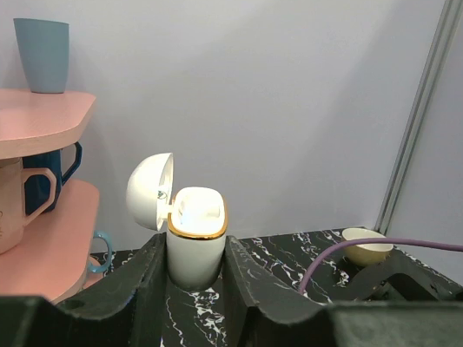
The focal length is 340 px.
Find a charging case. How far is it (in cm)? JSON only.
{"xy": [195, 216], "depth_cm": 12.4}
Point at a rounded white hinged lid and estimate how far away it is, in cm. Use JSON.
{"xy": [149, 184], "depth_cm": 11.9}
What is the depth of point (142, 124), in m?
0.695
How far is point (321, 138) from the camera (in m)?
0.854
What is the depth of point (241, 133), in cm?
77.6
